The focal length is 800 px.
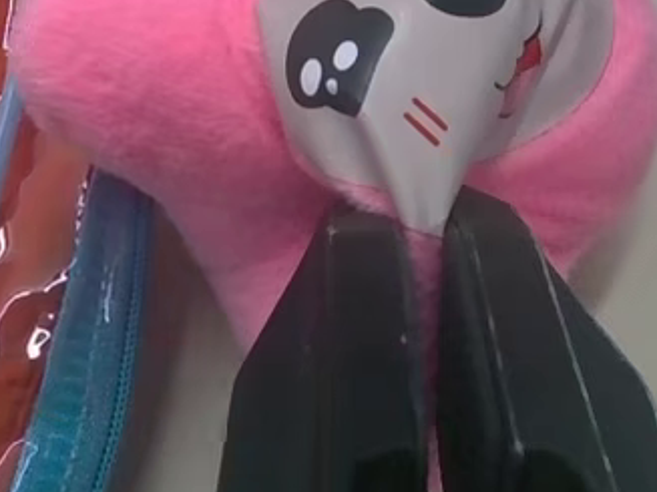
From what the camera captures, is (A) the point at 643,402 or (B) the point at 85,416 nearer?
(A) the point at 643,402

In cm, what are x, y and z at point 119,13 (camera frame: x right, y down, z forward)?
(-2.4, -2.7, 9.0)

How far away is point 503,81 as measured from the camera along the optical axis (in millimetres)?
90

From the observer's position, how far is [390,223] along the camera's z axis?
0.080 m

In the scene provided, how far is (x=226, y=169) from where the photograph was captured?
0.315 ft

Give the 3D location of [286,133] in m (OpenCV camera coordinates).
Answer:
(-0.005, -0.013, 0.093)

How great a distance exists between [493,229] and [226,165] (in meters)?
0.035

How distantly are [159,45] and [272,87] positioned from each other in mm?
14

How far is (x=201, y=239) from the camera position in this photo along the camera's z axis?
0.108 meters

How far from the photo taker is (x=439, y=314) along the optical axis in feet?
0.256

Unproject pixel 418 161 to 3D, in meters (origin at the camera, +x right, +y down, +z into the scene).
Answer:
(0.010, -0.009, 0.083)

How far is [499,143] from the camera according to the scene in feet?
0.313

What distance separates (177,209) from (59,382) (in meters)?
0.029

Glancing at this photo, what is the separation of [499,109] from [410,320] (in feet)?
0.113

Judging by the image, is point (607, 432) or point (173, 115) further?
point (173, 115)

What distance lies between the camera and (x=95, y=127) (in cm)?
9.3

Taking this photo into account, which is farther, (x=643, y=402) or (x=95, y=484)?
(x=95, y=484)

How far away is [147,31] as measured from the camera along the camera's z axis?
9.1 cm

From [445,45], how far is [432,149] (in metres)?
0.013

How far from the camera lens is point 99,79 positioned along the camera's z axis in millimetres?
90
